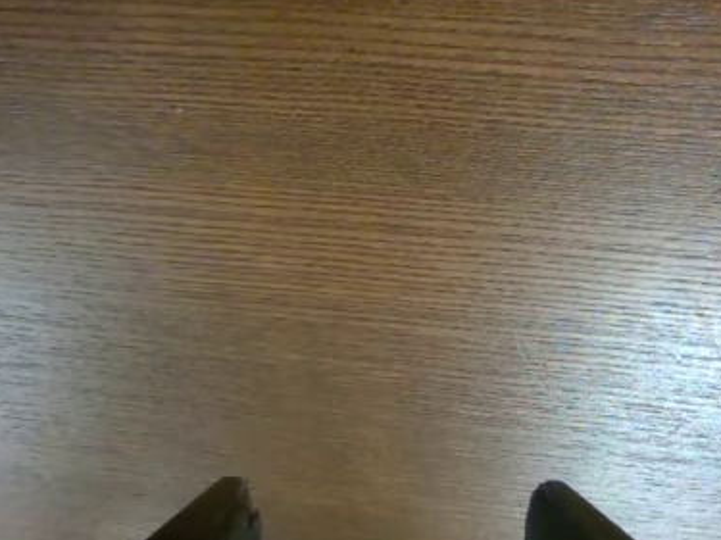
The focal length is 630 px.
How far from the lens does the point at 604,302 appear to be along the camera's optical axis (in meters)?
0.176

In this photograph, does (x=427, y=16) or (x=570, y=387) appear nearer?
(x=427, y=16)

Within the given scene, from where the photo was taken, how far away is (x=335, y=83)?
0.161 meters

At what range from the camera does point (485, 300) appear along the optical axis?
0.596 ft

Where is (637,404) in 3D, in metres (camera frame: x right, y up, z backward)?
(0.086, -0.042, -0.189)

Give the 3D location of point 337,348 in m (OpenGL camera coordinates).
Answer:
(-0.007, -0.025, -0.196)

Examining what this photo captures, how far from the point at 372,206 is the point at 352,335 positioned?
0.042 metres

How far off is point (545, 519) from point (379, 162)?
0.353 feet

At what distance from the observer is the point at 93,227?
7.46 inches

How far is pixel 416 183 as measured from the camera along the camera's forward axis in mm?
170

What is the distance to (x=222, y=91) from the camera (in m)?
0.167

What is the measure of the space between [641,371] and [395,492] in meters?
0.093

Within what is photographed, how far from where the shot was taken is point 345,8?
154 mm

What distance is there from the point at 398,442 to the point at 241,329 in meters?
0.065

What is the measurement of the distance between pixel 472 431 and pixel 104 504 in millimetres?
144

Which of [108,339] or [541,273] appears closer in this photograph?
[541,273]

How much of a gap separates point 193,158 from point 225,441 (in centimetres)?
10.0

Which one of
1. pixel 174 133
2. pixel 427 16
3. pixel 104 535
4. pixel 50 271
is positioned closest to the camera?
pixel 427 16

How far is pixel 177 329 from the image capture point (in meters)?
0.201

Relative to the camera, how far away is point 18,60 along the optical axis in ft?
0.561

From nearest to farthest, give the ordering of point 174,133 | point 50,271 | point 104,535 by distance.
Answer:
point 174,133, point 50,271, point 104,535

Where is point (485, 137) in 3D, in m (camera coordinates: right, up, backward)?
(0.033, 0.034, -0.162)

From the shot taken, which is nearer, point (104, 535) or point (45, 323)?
point (45, 323)
